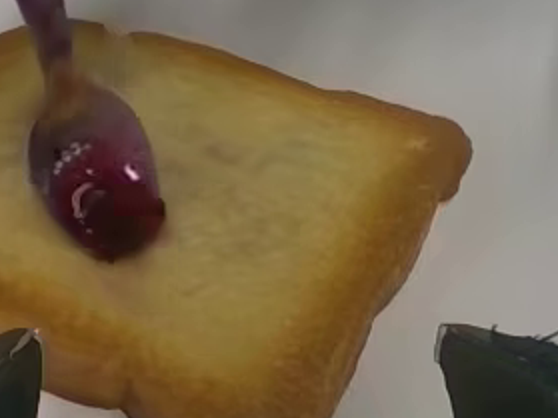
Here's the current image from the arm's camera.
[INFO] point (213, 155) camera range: 0.198 m
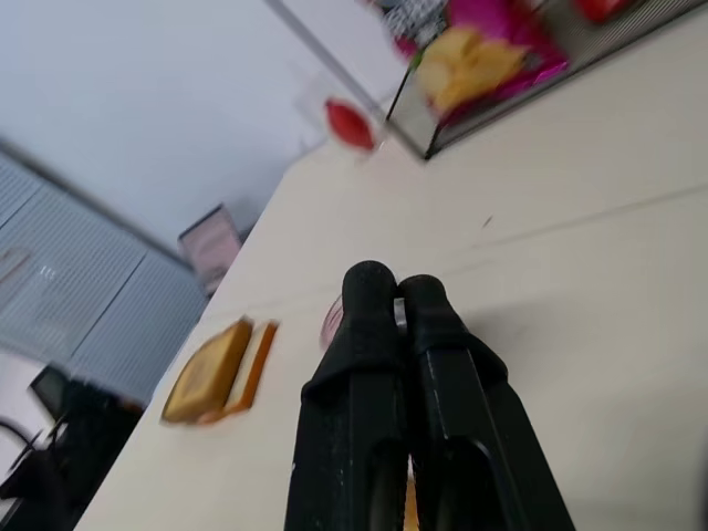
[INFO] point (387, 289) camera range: 0.089 m
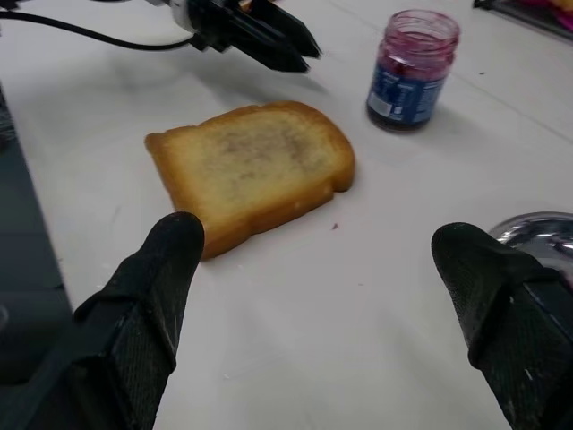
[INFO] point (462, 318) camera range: 0.089 m
